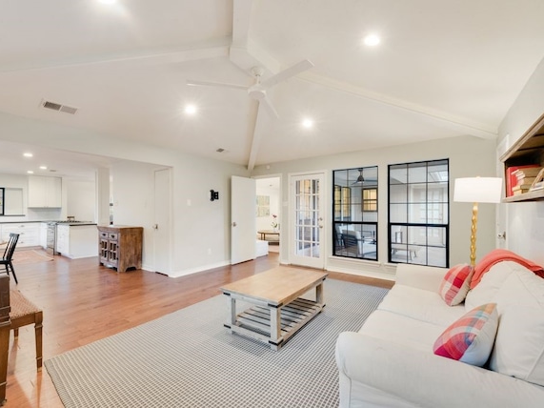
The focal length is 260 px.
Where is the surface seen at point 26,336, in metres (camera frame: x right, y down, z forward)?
(-2.35, 1.27, 2.43)

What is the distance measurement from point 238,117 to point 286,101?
2.84 feet

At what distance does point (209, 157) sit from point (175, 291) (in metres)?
2.73

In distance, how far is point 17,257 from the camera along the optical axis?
6079mm

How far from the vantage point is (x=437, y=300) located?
7.44 feet

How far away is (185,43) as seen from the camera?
7.71 feet

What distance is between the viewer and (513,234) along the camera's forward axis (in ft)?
8.83

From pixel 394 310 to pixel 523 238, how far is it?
1440 millimetres

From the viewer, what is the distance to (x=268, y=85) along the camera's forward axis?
2.43 metres

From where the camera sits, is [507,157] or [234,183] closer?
[507,157]

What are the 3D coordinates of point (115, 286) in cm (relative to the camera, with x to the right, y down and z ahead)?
(-248, 130, 404)

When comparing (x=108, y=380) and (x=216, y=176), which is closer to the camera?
(x=108, y=380)

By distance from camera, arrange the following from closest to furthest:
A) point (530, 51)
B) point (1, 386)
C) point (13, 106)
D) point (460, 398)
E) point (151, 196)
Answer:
1. point (460, 398)
2. point (1, 386)
3. point (530, 51)
4. point (13, 106)
5. point (151, 196)

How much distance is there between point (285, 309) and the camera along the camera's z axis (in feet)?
9.87

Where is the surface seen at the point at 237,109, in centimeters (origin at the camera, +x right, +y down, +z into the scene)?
(-51, -139, 376)

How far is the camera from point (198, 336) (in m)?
2.47

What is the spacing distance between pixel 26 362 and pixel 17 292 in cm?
56

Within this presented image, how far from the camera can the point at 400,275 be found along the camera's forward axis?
2.78 m

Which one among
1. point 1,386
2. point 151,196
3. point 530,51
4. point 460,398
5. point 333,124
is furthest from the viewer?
point 151,196

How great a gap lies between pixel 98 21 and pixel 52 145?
2.03m

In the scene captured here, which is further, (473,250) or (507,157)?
(473,250)

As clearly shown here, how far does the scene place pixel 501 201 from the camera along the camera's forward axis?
2488 millimetres

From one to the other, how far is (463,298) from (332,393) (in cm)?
137
